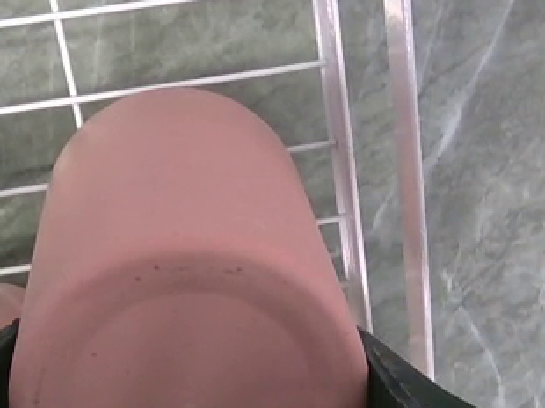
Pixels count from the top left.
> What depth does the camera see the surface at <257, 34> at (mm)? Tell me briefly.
It's about 273 mm away.
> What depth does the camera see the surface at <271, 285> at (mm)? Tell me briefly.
It's about 106 mm away.
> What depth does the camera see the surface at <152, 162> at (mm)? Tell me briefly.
It's about 141 mm away.
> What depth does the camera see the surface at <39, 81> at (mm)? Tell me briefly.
It's about 261 mm away.
